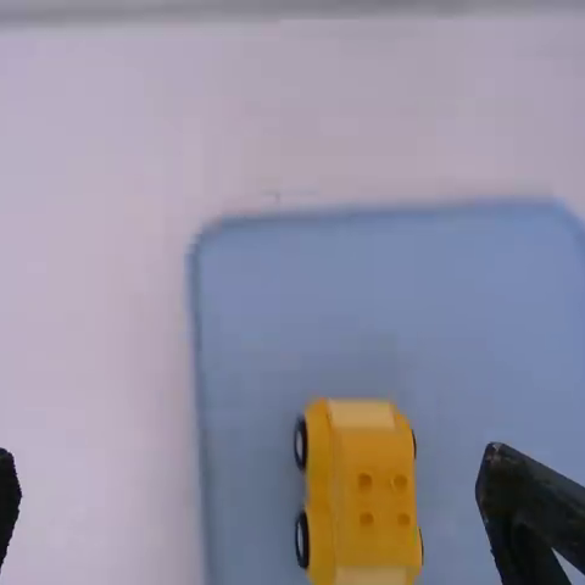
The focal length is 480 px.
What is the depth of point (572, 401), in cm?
27.3
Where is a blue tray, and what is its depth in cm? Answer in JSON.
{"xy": [266, 330], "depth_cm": 28.0}
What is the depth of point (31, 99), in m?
0.320
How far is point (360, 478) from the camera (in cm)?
19.7
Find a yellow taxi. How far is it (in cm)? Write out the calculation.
Location: (354, 494)
Opposite edges: (306, 491), (414, 491)
Size in pixels = 414 − 306 = 108 px
Actual size ≈ 4.7 cm
Distance from the camera = focal length × actual size ÷ size in pixels = 480 × 4.7 ÷ 108 = 20.9 cm
